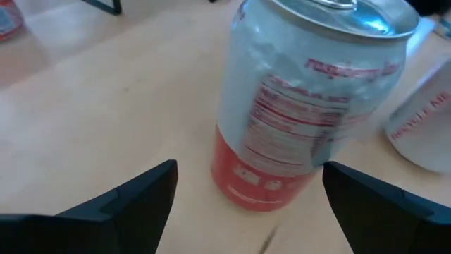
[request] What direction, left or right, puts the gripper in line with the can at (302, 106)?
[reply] right
